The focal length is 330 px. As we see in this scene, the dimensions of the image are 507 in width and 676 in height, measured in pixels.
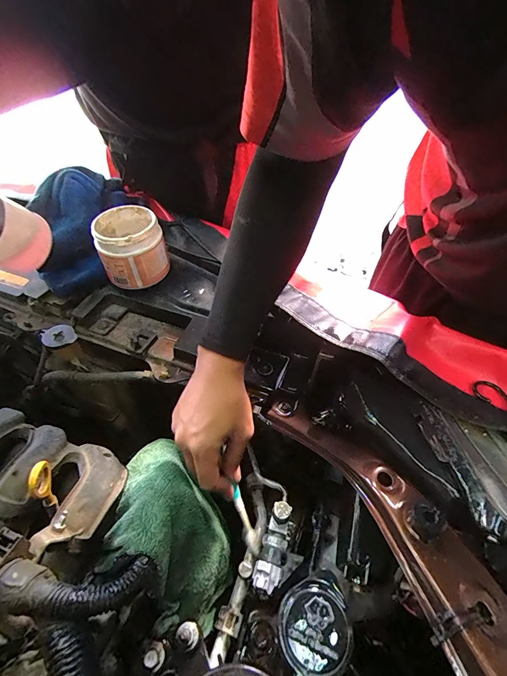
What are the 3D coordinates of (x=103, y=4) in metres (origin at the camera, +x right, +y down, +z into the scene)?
(-0.173, -0.384, 0.381)

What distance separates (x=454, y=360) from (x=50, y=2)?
0.522m

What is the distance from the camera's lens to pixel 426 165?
399 mm

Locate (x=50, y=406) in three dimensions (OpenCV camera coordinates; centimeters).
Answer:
(-38.0, 12.8, 61.8)

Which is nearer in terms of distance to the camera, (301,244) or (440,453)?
(440,453)

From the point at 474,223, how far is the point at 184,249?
16.38 inches

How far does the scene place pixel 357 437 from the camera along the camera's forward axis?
1.113ft

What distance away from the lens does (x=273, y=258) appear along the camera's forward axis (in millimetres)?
369

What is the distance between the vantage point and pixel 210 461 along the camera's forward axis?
0.343 meters

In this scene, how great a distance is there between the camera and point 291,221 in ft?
1.174

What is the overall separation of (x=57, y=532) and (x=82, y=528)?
0.078 ft

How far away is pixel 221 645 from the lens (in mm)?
344

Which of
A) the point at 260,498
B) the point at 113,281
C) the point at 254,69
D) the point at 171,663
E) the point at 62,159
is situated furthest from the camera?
the point at 62,159

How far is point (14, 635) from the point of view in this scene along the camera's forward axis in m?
0.264

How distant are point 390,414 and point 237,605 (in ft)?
0.893

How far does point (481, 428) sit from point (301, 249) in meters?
0.254

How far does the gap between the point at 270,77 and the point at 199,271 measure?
312mm

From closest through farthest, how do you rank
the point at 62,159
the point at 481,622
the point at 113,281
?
the point at 481,622 → the point at 113,281 → the point at 62,159

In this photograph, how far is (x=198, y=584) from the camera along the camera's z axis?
0.366 metres

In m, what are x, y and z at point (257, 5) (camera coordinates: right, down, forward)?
(0.003, -0.232, 0.230)

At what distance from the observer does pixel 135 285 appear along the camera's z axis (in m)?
0.506

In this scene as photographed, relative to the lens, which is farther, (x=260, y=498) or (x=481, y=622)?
(x=260, y=498)

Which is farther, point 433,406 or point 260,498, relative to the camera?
point 260,498
